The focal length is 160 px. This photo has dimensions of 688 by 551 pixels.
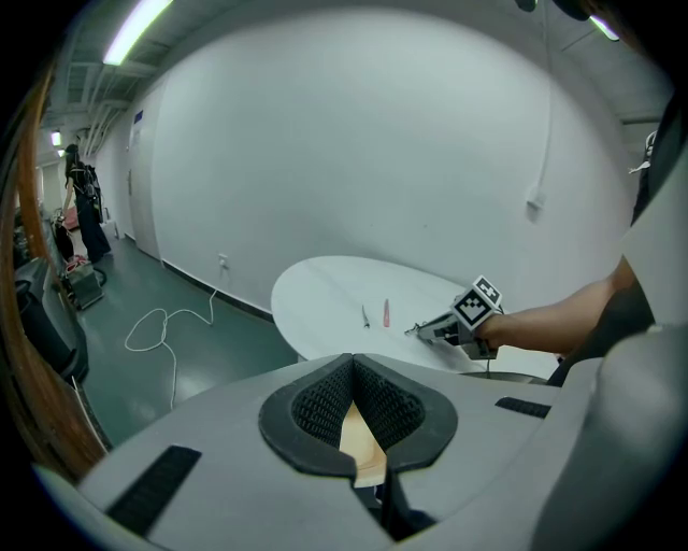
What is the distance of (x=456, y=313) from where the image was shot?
0.921 feet

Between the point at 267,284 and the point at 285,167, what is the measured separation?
2.462ft

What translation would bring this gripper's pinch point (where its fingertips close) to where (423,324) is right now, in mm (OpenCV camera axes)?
(210, 92, 325)

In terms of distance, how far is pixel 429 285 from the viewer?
26.55 inches

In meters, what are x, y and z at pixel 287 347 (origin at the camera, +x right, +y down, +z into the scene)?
(-0.437, 0.532, 1.090)

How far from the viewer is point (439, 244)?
72.6 centimetres

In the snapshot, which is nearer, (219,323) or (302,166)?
(302,166)

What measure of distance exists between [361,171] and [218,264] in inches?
48.56

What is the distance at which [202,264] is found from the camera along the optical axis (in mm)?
1150

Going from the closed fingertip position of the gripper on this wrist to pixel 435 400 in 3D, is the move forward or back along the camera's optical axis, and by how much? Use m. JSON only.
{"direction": "back", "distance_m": 0.063}

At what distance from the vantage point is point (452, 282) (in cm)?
77.6

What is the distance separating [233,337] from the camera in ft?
3.31

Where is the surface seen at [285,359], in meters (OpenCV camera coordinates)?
(-0.424, 0.587, 0.999)

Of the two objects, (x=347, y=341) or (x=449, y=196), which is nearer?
(x=347, y=341)

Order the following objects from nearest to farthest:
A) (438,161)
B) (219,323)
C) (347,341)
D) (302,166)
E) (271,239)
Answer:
(347,341) < (438,161) < (302,166) < (271,239) < (219,323)

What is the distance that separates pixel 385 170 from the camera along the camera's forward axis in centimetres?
64.4

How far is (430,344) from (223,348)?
4.099 ft

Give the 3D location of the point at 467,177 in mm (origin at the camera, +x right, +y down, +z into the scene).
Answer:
(537, -437, 569)

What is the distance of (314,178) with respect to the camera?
0.72m

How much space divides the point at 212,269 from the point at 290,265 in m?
0.82

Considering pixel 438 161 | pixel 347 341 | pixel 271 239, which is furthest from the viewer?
pixel 271 239

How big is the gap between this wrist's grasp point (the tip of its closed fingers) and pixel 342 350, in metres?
0.22

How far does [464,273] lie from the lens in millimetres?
750

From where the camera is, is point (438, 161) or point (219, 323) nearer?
point (438, 161)

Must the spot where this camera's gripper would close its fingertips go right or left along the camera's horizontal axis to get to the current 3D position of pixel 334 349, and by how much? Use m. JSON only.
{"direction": "left", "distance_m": 0.033}

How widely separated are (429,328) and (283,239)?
0.85 m

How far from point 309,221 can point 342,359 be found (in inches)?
32.00
